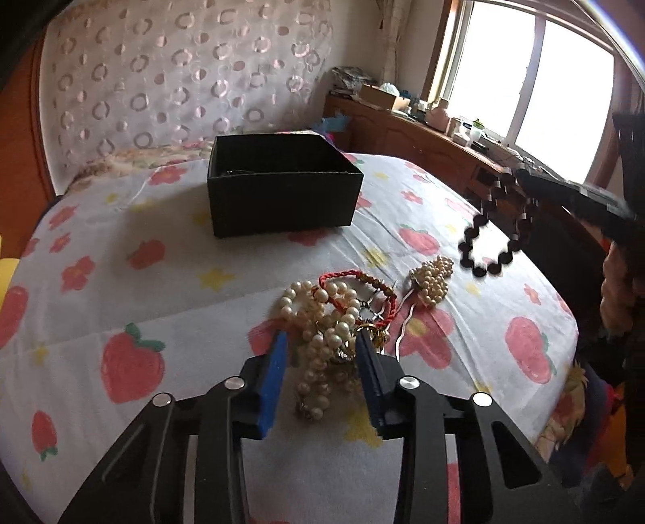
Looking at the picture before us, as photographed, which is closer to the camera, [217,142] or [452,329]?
[452,329]

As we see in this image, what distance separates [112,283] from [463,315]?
11.31 inches

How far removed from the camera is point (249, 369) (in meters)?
0.086

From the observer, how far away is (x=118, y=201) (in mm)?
214

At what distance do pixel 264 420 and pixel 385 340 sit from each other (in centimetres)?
9.4

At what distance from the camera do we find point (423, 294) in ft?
0.610

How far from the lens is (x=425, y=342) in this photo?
0.160 m

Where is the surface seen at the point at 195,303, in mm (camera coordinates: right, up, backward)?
(-84, -19, -149)

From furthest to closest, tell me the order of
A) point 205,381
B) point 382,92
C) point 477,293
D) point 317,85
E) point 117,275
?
point 317,85, point 382,92, point 477,293, point 117,275, point 205,381

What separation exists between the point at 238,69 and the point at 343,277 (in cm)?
201.9

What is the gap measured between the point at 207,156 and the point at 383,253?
3.512ft

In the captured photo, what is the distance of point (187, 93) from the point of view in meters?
1.256

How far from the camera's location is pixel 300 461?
9.6 centimetres

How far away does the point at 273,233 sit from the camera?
213 millimetres

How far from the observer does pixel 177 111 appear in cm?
131.5

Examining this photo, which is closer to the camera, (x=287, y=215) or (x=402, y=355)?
(x=402, y=355)

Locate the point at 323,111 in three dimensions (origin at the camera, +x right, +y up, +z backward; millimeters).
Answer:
(18, 1479, -1904)

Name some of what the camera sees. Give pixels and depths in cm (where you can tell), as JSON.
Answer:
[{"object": "strawberry-print bedsheet", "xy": [162, 283], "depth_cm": 15.4}, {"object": "red braided cord bracelet", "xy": [354, 279]}, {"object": "pearl strand", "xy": [323, 334]}]
